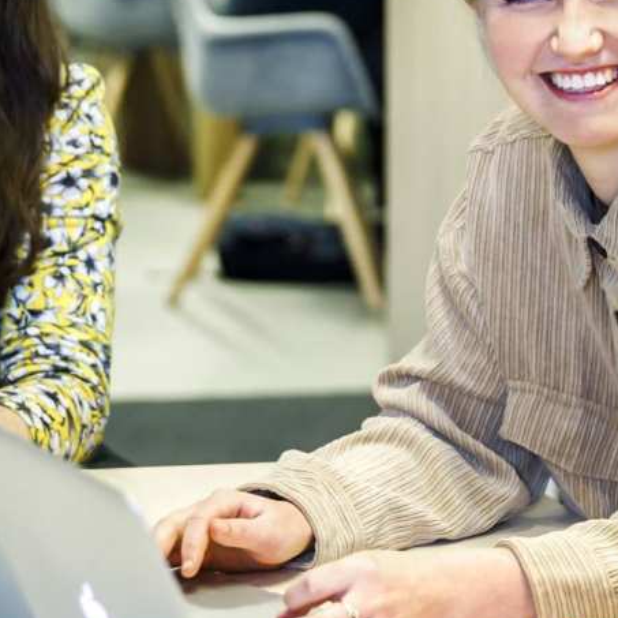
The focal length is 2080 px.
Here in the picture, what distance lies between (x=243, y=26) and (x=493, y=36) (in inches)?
151

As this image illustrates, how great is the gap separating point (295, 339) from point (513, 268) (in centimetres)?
352

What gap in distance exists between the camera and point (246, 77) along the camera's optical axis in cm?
545

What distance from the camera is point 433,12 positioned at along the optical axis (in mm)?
4101

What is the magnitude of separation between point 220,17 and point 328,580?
4589 millimetres

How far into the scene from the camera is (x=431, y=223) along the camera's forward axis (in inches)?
164

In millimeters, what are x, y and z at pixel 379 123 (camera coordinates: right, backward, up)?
(207, -6060, 541)

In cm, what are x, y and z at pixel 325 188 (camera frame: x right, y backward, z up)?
(6, -754, 44)

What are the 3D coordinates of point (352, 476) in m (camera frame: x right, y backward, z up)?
(0.03, -1.59, -0.13)

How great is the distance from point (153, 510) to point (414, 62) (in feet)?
8.88

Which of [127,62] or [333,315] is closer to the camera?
[333,315]

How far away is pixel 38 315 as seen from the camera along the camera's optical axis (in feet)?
6.81

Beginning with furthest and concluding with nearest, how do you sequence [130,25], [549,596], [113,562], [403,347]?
[130,25] → [403,347] → [549,596] → [113,562]

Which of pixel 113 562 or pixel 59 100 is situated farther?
pixel 59 100

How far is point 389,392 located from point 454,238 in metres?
0.14

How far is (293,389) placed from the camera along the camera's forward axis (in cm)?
464

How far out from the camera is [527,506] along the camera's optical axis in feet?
5.60

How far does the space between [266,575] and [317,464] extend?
14cm

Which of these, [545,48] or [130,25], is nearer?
[545,48]

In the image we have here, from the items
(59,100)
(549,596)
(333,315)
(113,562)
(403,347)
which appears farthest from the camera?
(333,315)

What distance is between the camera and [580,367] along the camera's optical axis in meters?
1.69

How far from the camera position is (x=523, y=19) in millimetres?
1603

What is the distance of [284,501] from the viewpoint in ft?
5.10
